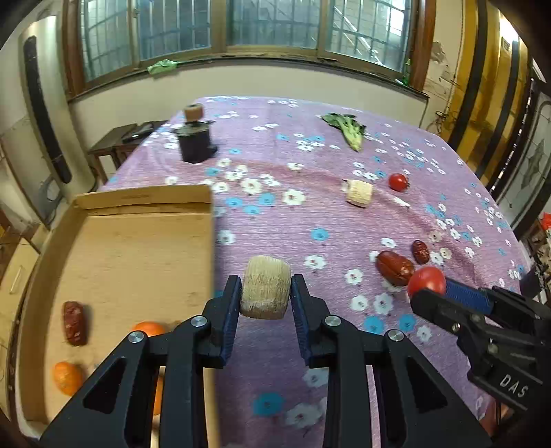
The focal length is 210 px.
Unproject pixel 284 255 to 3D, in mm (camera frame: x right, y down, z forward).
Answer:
(20, 30, 215)

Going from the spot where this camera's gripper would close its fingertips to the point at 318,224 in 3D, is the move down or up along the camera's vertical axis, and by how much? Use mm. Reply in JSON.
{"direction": "up", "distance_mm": 37}

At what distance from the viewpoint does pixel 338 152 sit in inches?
14.50

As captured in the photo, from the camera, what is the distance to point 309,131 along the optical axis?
426mm

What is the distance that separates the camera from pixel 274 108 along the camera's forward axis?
1.714 ft

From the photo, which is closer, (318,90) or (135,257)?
(135,257)

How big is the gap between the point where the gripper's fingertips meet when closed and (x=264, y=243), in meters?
0.10

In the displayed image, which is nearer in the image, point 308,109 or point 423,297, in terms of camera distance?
point 423,297

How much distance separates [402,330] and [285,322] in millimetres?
119

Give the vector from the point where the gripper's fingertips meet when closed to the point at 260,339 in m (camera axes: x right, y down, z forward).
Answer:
(-0.004, 0.059, 0.028)

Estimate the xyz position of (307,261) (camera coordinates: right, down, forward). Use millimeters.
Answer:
(43, 35, 212)

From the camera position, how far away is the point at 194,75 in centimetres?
101.5

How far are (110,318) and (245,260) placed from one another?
151 mm

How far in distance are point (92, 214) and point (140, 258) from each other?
12.0cm

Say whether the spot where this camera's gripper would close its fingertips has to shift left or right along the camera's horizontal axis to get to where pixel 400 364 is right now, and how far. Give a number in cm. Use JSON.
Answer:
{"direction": "right", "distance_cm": 4.6}

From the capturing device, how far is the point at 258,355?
0.489 ft

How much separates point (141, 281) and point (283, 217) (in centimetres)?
17.3

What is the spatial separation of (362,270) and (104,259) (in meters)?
0.28

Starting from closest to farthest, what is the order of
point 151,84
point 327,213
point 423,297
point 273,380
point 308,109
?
1. point 423,297
2. point 273,380
3. point 327,213
4. point 308,109
5. point 151,84

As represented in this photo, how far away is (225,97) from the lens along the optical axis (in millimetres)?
589

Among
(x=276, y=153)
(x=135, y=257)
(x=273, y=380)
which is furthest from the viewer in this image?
(x=276, y=153)

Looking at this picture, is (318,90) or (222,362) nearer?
(222,362)

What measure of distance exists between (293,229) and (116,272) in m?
0.20

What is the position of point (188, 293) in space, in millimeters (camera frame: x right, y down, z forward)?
(-70, 62, 179)

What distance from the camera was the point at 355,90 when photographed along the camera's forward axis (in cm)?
101.7

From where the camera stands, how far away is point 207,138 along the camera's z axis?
31.2 centimetres

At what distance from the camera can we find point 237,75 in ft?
3.37
